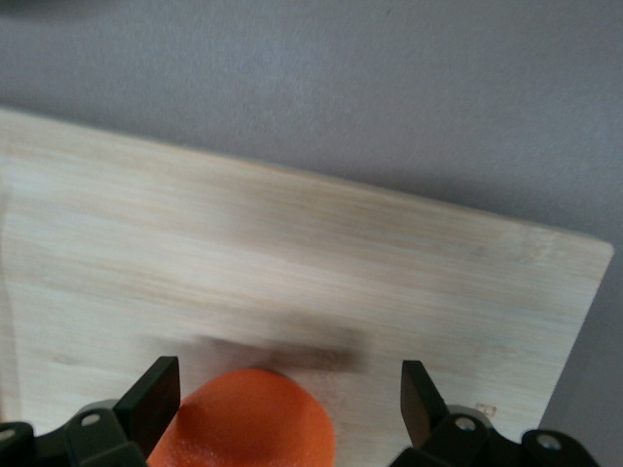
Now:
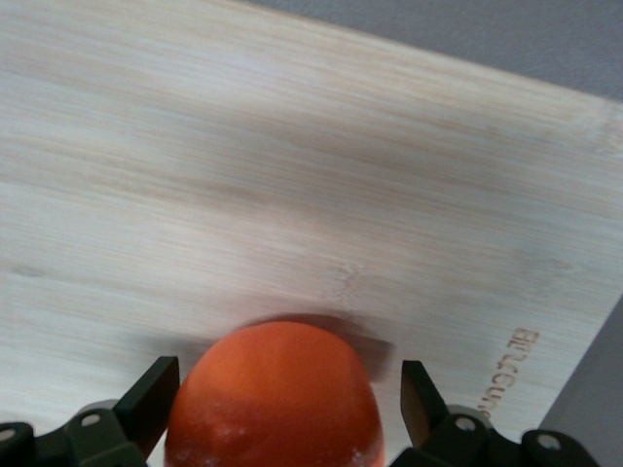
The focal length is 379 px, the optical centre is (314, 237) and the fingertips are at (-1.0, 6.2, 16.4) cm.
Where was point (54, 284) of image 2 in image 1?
[87, 371]
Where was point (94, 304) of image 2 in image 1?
[119, 387]
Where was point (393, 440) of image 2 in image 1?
out of view
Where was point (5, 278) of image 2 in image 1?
[46, 366]
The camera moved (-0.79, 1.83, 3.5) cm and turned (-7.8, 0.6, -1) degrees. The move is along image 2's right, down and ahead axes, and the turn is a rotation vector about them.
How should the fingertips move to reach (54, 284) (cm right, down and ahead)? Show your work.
Match in image 1: (87, 371)
Lens distortion: small
Corrected for the turn = (87, 371) rotated by (7.8, -0.6, 1) degrees = (88, 312)
Parallax in x = 88 - 54 = 34 px
Pixels from centre = 88 - 314 = -226 px
Depth = (focal length * move right - pixels from centre * move ahead) / parallax = (379 * (-0.79) - (-226) * 3.5) / 34 = (-299.41 - (-791)) / 34 = 491.59 / 34 = 14.5 cm
Right of the camera: about -10.1 cm
Down from the camera: about 1.8 cm
From the fingertips = (right, down, depth) - fingertips = (-10.1, 1.8, 14.5) - (-1.0, 6.2, 16.4) = (-9.1, -4.4, -1.9) cm
Between the fingers? no
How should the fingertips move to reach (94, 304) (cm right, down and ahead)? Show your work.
Match in image 1: (119, 387)
Lens distortion: small
Corrected for the turn = (119, 387) rotated by (7.8, -0.6, 1) degrees = (120, 327)
Parallax in x = 120 - 94 = 26 px
Pixels from centre = 120 - 314 = -194 px
Depth = (focal length * move right - pixels from centre * move ahead) / parallax = (379 * (-0.79) - (-194) * 3.5) / 26 = (-299.41 - (-679)) / 26 = 379.59 / 26 = 14.6 cm
Right of the camera = (x - centre x) * depth / focal length = (94 - 314) * 14.6 / 379 = -8.5 cm
Down from the camera = (y - centre y) * depth / focal length = (304 - 237) * 14.6 / 379 = 2.6 cm
From the fingertips = (right, down, depth) - fingertips = (-8.5, 2.6, 14.6) - (-1.0, 6.2, 16.4) = (-7.5, -3.6, -1.8) cm
Between the fingers? no
